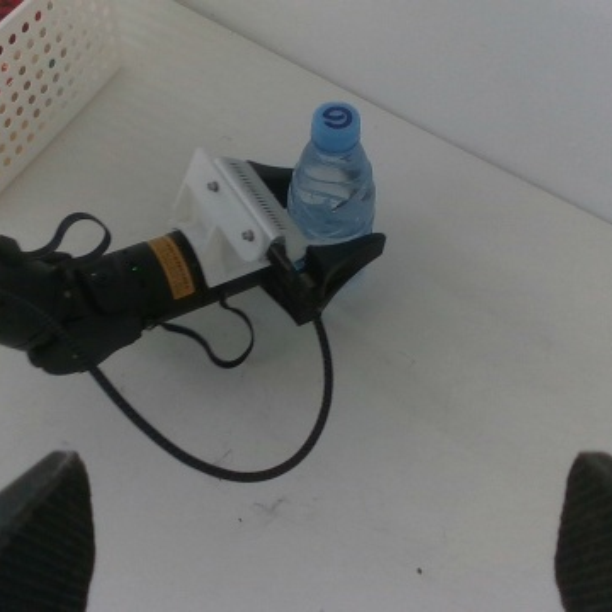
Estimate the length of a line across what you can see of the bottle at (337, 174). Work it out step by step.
Physical size ≈ 5.6 cm
Endpoints: (293, 174), (373, 174)
Size in the image = 373 - 293 = 80 px
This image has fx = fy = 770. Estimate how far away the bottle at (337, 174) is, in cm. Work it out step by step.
Distance from the camera = focal length · physical size / size in the image = 770 · 5.6 / 80 = 53.9 cm
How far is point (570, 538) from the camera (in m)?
0.113
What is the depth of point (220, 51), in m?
0.777
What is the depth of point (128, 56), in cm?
77.3
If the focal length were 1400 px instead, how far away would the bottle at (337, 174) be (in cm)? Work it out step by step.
Distance from the camera = focal length · physical size / size in the image = 1400 · 5.6 / 80 = 98.0 cm
